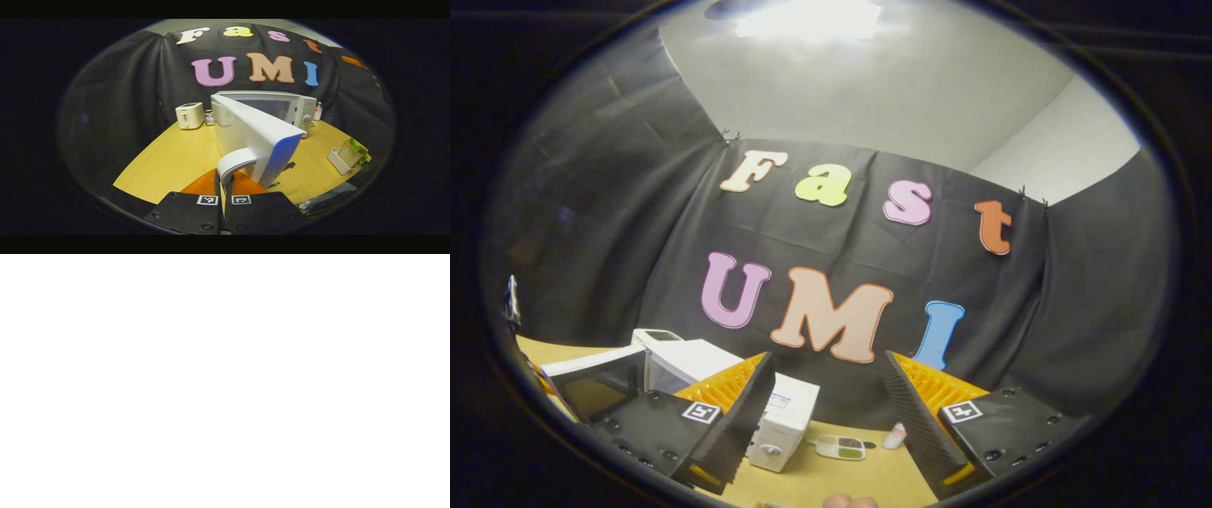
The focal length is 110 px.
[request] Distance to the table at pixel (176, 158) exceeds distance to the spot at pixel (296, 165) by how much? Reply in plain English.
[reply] The table at pixel (176, 158) is farther by 65 millimetres.
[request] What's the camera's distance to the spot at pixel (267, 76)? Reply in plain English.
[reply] About 669 millimetres from the camera.
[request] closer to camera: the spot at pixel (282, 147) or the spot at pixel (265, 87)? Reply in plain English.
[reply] The spot at pixel (282, 147) is nearer.
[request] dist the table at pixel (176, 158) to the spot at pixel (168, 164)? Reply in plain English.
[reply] 36 millimetres or so.
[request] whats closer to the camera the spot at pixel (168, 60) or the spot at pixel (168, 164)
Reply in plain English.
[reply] The spot at pixel (168, 164) is in front.
